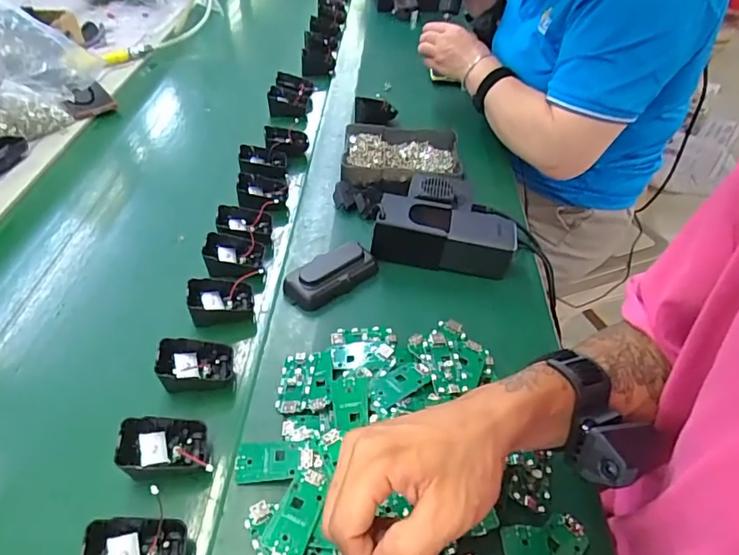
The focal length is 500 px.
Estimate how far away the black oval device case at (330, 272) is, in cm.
55.3
